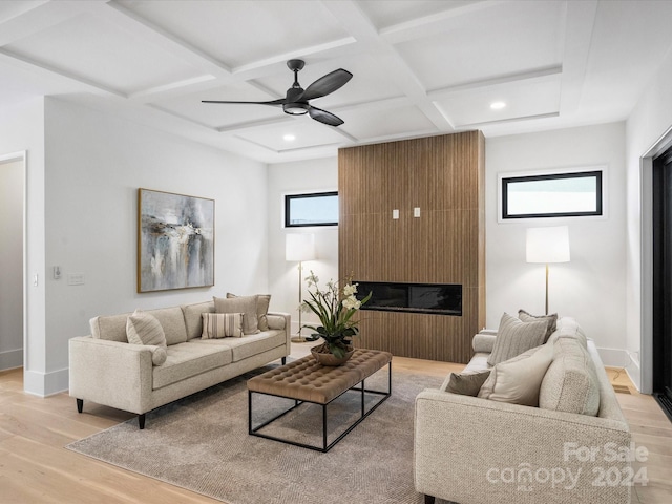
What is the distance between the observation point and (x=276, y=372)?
329cm

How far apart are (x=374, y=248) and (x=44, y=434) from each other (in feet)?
12.9

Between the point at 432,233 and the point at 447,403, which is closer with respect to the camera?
the point at 447,403

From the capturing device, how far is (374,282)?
18.8 ft

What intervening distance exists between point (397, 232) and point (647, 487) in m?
3.63

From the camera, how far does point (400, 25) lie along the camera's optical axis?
279cm

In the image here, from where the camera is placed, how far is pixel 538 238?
15.4 feet

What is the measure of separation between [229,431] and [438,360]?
9.56 ft

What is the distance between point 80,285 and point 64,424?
146cm

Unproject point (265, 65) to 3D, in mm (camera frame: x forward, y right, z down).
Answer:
(3328, -543, -1428)

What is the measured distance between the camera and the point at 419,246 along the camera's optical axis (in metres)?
5.44

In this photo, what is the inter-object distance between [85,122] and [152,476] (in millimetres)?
3463

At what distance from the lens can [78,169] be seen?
426 centimetres

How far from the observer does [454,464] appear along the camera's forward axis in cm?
201

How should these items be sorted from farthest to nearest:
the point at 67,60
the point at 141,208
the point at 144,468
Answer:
1. the point at 141,208
2. the point at 67,60
3. the point at 144,468

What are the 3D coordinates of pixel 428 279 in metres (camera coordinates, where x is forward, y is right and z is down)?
(5.36, 1.15, 0.34)

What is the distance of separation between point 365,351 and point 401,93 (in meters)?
2.41

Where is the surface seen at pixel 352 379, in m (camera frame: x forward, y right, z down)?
(3.21, 0.12, 0.94)

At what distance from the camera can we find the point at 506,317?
3572 millimetres

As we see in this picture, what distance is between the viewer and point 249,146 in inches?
235

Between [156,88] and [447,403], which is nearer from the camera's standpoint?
[447,403]

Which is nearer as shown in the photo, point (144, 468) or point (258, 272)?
point (144, 468)

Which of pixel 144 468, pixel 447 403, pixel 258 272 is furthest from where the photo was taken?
pixel 258 272
